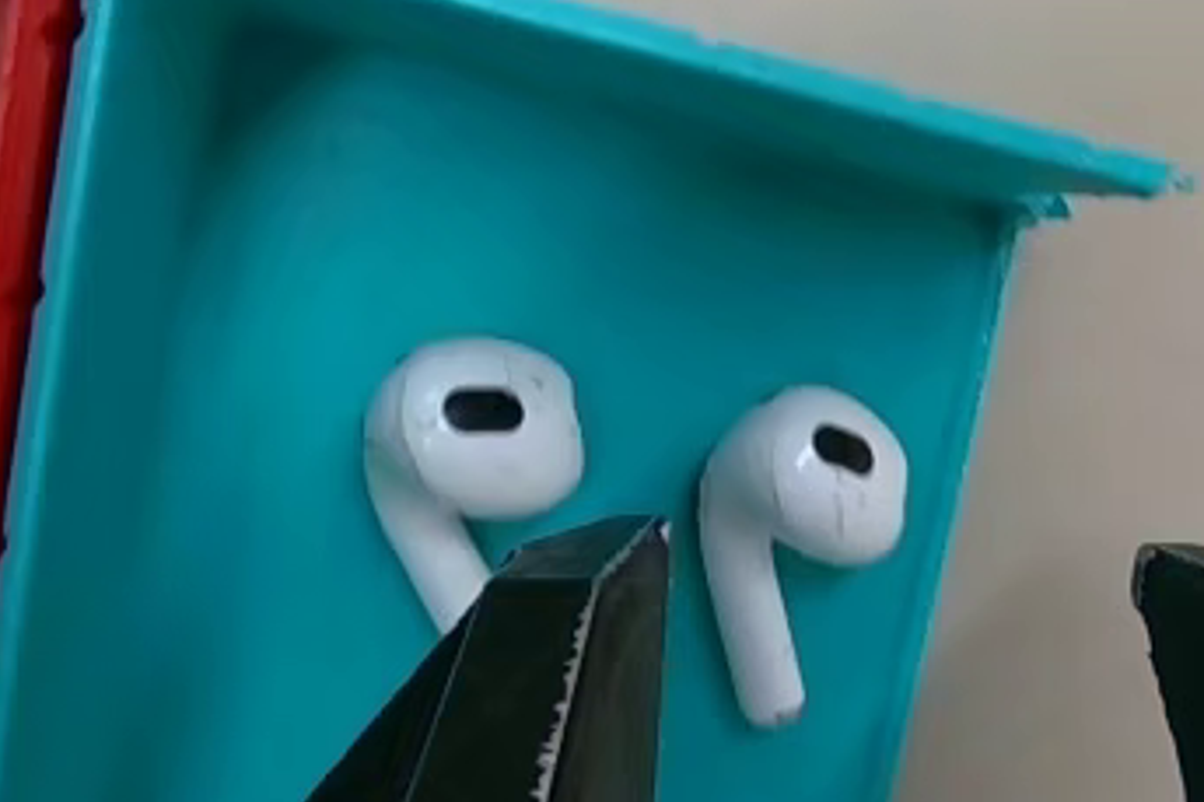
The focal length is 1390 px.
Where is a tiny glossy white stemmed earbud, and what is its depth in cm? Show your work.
Position in the image: (810, 474)
Edges: (723, 642), (856, 404)
Span in pixels = sqrt((856 - 723)^2 + (642 - 404)^2) = 273 px
True span ≈ 2.4 cm
Distance from the camera = focal length * true span / span in pixels = 1390 * 2.4 / 273 = 12.2 cm
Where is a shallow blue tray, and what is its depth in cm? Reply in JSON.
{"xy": [344, 159], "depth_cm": 11.4}
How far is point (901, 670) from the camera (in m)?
0.13
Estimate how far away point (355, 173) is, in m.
0.12
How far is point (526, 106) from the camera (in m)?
0.12
